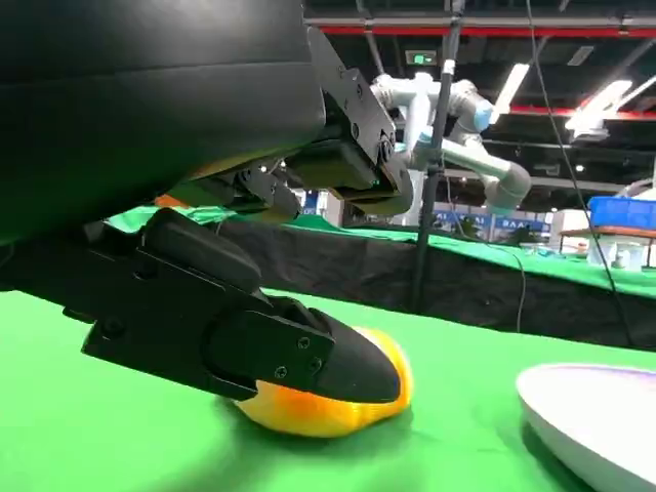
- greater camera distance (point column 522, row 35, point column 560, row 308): point column 522, row 35
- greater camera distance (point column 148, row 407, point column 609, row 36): point column 609, row 36
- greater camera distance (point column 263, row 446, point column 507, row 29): point column 507, row 29
